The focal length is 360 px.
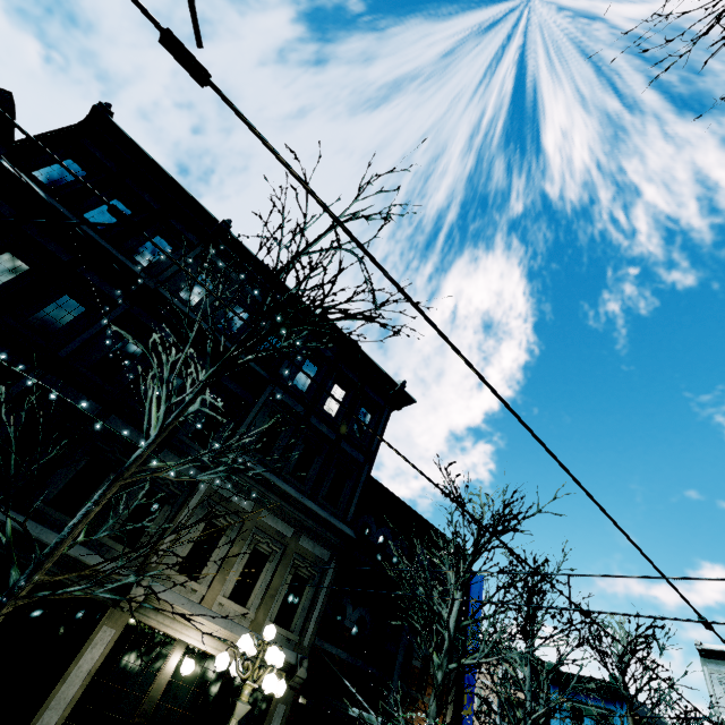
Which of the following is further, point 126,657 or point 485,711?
point 485,711

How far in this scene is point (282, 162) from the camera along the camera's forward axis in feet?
6.50

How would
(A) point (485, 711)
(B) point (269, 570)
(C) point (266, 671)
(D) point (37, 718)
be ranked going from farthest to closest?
(A) point (485, 711)
(B) point (269, 570)
(D) point (37, 718)
(C) point (266, 671)

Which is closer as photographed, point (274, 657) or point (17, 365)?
point (274, 657)

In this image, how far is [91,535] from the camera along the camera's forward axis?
855 centimetres

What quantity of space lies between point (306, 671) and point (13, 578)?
26.2 ft

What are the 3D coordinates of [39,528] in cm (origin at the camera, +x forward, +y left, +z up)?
(792, 706, -362)

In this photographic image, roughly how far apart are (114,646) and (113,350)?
7261 millimetres

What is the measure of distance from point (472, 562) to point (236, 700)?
22.3 feet

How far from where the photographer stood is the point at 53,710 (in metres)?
7.08

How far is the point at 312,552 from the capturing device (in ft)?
38.3

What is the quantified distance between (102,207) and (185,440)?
26.3 ft

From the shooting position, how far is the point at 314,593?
37.5ft

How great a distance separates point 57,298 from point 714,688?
42553 mm

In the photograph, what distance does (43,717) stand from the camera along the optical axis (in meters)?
6.97

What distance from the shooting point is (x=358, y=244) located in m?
2.18

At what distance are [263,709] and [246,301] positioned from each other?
12.4 m

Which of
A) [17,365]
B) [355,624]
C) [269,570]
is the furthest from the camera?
[355,624]

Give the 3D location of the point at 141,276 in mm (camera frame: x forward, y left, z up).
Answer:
(11305, 6906, 2667)

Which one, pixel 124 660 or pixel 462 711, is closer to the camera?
pixel 124 660

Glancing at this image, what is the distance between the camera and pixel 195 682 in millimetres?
8727

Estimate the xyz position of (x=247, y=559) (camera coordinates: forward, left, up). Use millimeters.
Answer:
(10523, 3338, -5706)

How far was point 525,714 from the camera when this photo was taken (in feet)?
38.6
